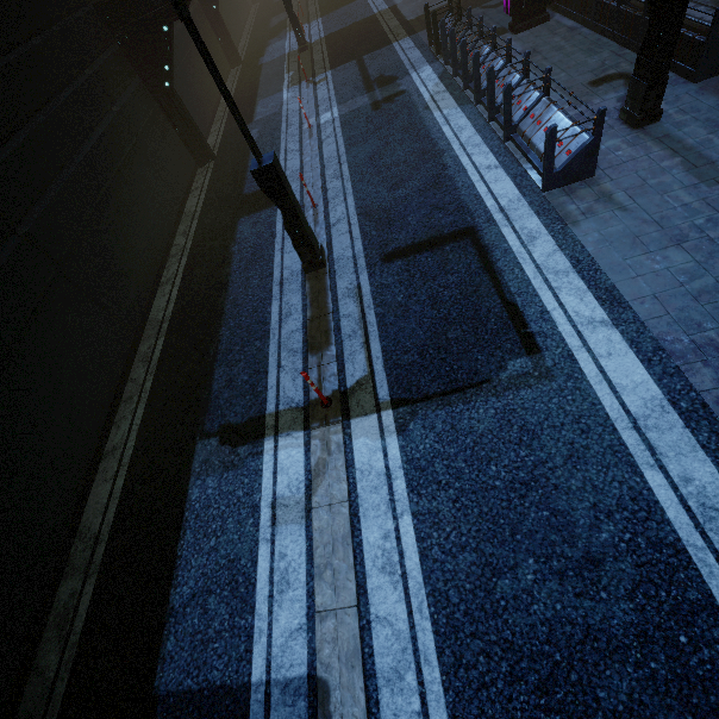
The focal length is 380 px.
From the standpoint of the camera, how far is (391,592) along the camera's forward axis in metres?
4.64

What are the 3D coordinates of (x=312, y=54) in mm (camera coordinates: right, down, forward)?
(-2348, -15192, 18749)

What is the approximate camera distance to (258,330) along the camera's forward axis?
810 centimetres

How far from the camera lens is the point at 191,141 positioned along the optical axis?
1384cm

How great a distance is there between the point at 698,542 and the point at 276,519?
5027mm

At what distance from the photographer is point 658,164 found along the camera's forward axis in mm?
7282

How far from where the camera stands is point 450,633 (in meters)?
4.24

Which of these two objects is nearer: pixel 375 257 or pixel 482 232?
pixel 482 232

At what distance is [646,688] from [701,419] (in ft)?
9.72

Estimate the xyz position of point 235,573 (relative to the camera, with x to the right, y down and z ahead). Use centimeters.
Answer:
(-174, 298, 533)

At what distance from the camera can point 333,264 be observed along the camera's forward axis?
8.63 meters

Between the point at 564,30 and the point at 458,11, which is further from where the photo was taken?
the point at 458,11

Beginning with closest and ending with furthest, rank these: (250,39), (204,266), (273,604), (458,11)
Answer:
(273,604) < (204,266) < (458,11) < (250,39)

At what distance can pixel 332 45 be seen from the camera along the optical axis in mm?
18395

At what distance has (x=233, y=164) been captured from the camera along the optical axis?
13.7 m

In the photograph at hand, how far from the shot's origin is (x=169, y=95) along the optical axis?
41.9ft

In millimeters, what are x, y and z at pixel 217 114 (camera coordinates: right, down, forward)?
(-6707, -11519, 17750)

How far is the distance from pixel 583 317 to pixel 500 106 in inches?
271

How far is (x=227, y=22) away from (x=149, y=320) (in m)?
26.1

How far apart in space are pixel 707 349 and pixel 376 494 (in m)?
4.85

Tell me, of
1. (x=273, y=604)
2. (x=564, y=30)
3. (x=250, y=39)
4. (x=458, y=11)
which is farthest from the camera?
(x=250, y=39)

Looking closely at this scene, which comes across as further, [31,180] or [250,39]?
[250,39]

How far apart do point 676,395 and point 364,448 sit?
4.17 metres
